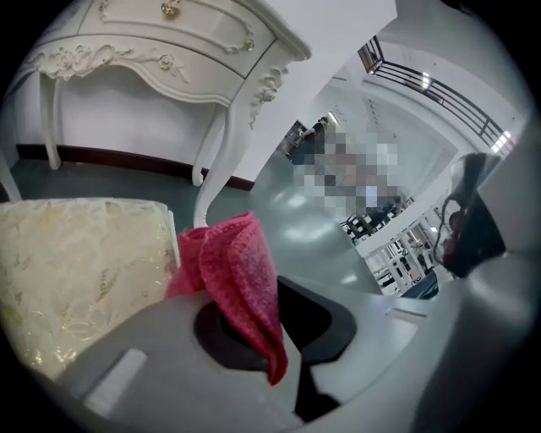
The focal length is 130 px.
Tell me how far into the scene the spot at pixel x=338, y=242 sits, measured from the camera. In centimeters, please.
173
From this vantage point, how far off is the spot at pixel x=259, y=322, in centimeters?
7
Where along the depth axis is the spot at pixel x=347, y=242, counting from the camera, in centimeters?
200
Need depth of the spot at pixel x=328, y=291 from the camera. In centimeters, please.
7
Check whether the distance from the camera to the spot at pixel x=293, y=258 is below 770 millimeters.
no
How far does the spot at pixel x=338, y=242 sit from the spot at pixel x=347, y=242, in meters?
0.44
